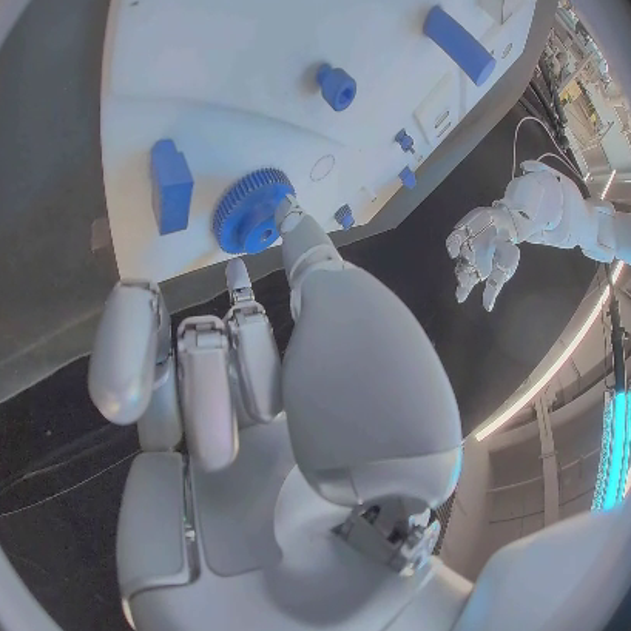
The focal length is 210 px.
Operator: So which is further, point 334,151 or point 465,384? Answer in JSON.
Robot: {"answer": "point 465,384"}
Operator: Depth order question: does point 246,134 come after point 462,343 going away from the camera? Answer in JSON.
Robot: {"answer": false}
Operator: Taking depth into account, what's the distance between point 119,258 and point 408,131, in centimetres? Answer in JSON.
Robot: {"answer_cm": 26.5}
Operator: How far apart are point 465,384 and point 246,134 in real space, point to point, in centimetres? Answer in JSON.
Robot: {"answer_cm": 126.6}
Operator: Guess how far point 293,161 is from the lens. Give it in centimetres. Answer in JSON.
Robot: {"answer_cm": 12.1}
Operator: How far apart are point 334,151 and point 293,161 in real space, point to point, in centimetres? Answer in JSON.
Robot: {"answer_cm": 3.8}
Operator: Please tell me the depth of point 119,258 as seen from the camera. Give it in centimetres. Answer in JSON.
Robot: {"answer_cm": 8.2}
